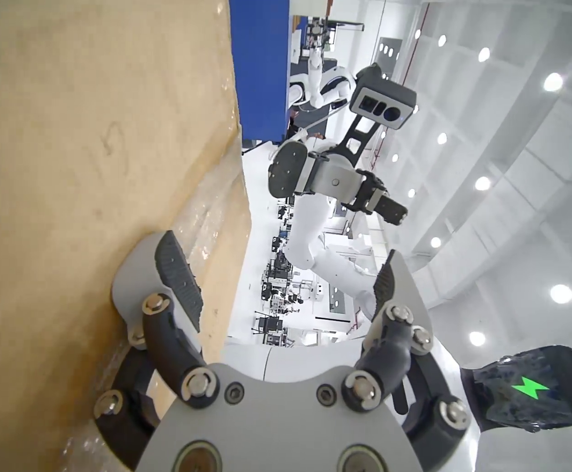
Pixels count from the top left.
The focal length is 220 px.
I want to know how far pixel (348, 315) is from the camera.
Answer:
21.5 feet
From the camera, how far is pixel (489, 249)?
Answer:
14.4 feet
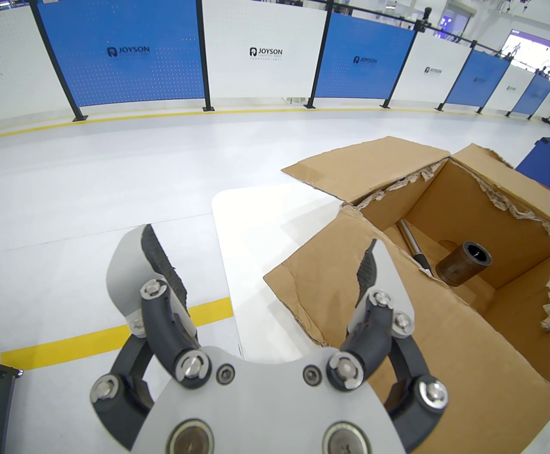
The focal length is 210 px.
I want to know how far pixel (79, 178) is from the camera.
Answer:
4.7 feet
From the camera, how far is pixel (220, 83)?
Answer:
7.5 feet
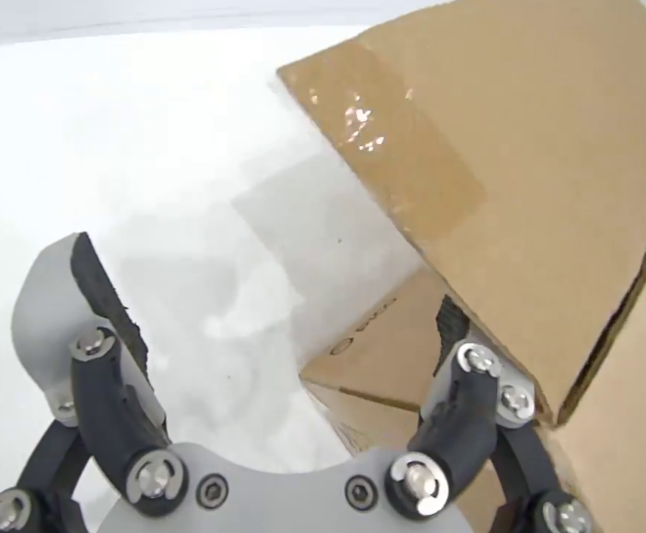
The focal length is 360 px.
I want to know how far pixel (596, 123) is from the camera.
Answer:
0.5 feet
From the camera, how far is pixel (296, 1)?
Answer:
3.8 feet
